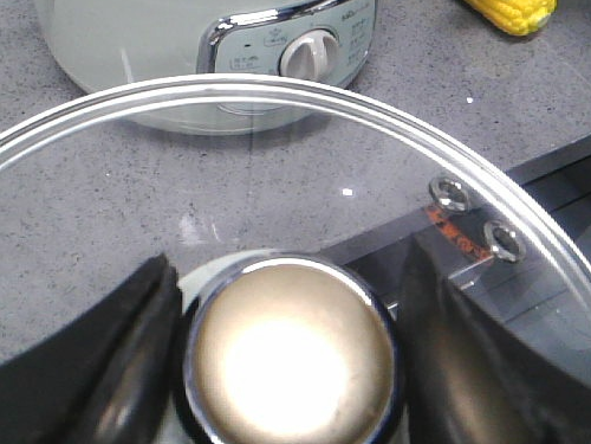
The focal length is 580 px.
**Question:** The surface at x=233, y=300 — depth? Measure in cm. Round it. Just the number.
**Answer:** 11

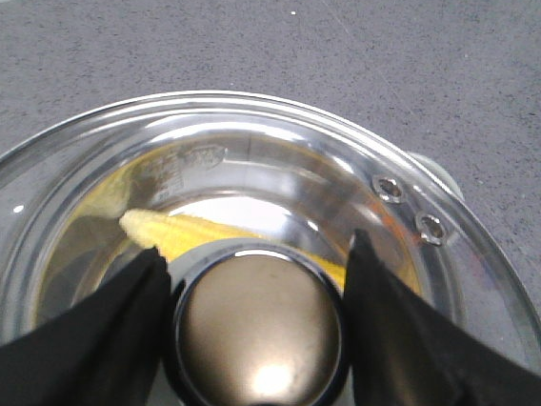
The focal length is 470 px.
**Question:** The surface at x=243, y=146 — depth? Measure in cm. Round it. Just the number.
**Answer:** 22

